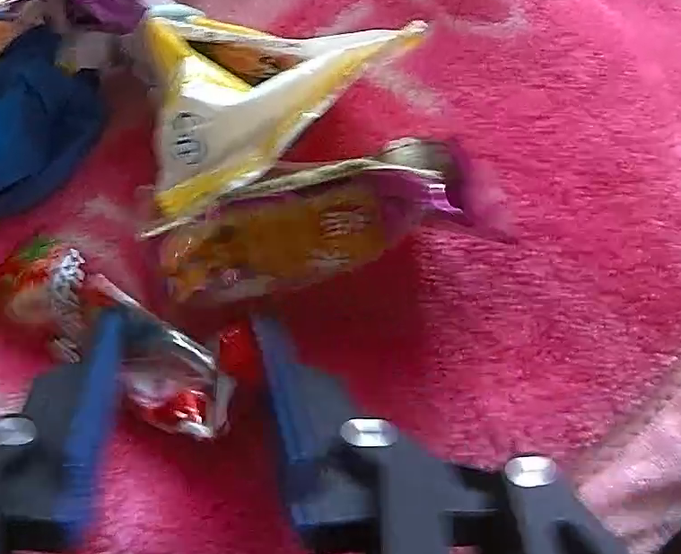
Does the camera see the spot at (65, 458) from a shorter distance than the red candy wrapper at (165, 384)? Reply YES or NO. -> YES
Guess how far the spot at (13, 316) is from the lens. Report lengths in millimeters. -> 126
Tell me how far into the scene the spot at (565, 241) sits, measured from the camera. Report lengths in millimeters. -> 130
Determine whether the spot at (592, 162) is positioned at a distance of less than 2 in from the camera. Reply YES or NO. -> NO
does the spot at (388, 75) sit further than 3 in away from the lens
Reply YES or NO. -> YES
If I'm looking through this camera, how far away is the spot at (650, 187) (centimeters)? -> 13.2
